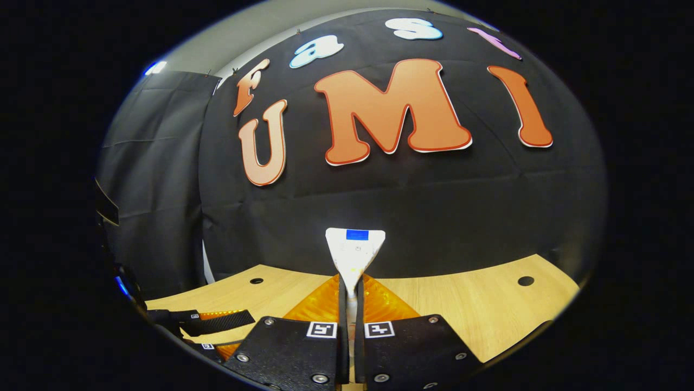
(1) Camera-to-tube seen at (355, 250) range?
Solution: I'd say 5.4 in.
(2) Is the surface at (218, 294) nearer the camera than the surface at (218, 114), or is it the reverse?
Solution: That would be the surface at (218, 294).
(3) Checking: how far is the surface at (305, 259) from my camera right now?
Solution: Estimated at 21.0 in.
